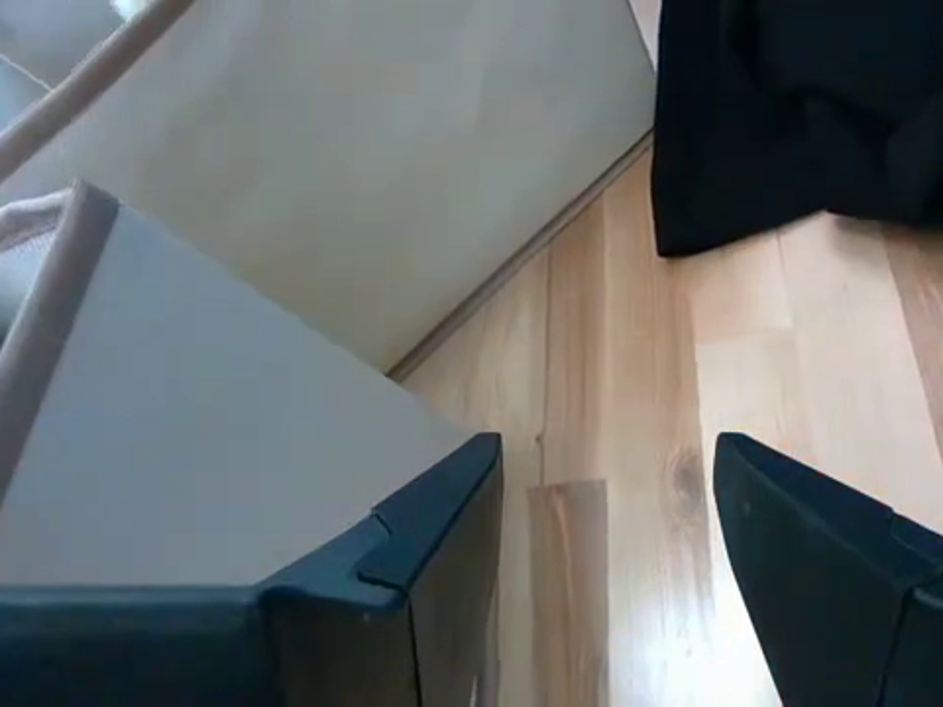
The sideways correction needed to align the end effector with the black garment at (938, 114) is 13.9 centimetres to the right.
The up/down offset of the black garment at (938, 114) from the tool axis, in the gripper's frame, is 6.1 centimetres up.
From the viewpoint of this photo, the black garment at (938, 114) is 24.2 centimetres away.
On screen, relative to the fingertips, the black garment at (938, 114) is higher.
